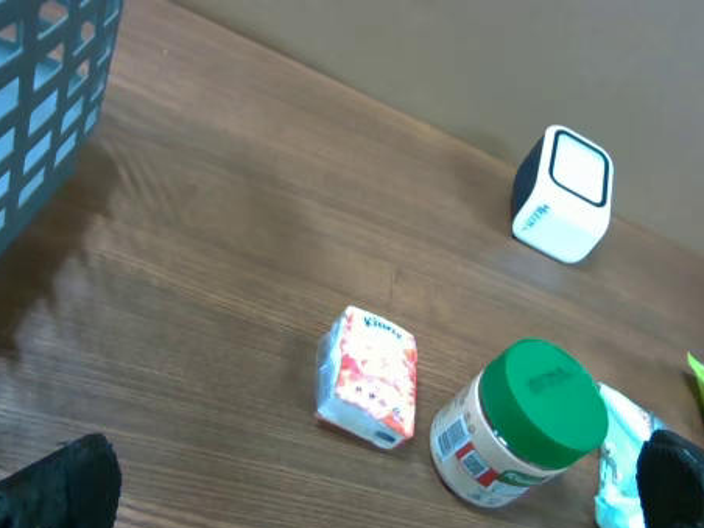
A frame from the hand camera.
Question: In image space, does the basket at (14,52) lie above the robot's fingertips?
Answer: yes

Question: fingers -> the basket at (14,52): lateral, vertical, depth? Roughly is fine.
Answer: left 129 millimeters, up 67 millimeters, forward 124 millimeters

